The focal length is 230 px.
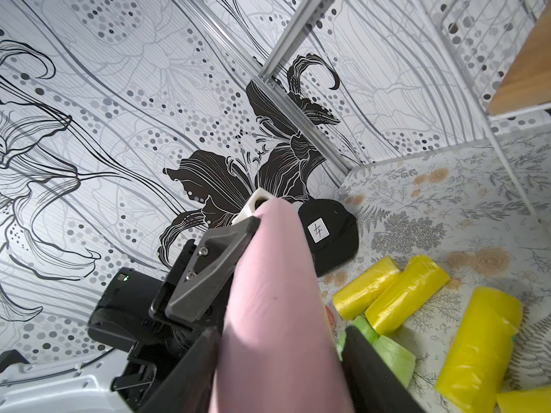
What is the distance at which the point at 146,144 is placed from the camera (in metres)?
0.640

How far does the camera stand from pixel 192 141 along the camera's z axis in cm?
68.4

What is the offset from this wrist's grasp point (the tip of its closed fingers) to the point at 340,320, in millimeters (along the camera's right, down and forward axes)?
(132, 168, 379)

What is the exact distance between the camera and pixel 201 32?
27.19 inches

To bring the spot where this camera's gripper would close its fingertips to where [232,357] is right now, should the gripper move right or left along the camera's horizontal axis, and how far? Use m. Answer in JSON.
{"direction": "left", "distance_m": 0.018}

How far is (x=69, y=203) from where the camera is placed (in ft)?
1.902

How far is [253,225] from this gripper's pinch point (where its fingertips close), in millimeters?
63

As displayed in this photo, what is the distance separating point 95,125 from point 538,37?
2.568 feet

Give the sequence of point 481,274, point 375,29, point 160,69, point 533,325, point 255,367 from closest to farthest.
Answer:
1. point 255,367
2. point 533,325
3. point 481,274
4. point 375,29
5. point 160,69

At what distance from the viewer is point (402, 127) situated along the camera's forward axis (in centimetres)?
58.9

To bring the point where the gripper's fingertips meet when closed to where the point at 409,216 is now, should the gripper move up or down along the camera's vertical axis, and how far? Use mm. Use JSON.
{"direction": "up", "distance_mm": 31}

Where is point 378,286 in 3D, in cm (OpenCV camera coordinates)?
(18.4, 13.3, 40.7)

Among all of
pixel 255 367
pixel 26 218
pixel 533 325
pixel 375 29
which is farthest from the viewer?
pixel 26 218

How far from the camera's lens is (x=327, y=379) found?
73 mm

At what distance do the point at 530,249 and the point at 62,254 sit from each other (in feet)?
2.968

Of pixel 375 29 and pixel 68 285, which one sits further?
pixel 68 285

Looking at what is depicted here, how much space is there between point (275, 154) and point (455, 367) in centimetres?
65.9

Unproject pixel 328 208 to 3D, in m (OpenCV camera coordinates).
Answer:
(0.146, 0.005, 0.632)

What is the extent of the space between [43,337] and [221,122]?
675 millimetres

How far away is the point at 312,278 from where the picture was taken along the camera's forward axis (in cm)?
10.9

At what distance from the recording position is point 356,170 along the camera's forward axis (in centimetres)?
78.9

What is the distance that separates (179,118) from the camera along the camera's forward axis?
670mm

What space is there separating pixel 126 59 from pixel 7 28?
225 millimetres

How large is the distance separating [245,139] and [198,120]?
0.484 feet

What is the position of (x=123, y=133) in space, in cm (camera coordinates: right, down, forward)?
(-40.0, -17.9, 61.9)

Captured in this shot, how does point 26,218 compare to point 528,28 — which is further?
point 26,218

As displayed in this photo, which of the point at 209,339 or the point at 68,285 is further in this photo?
the point at 68,285
